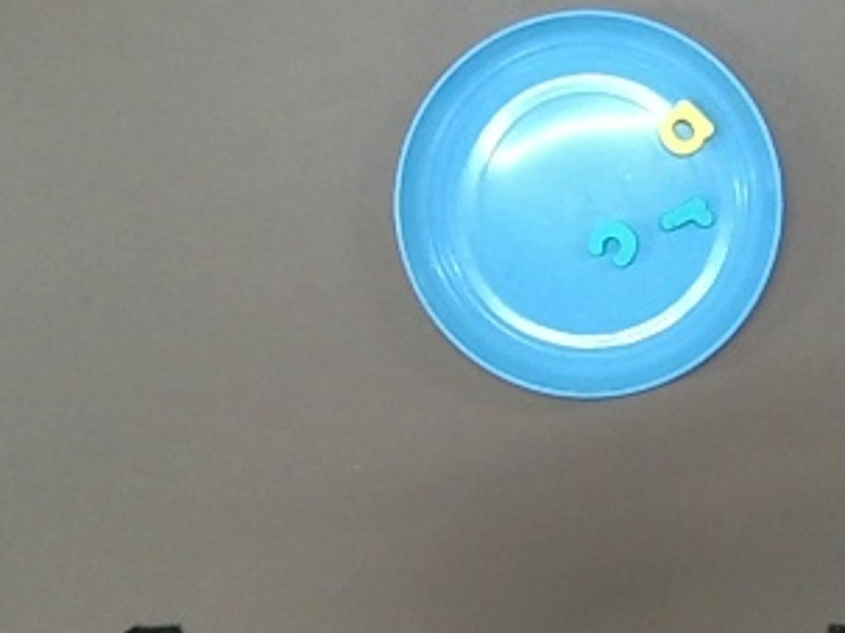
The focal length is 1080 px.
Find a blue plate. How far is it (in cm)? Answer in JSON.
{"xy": [589, 199], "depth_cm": 56.6}
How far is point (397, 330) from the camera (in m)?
0.582
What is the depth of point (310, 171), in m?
0.580
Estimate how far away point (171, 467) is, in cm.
59.1
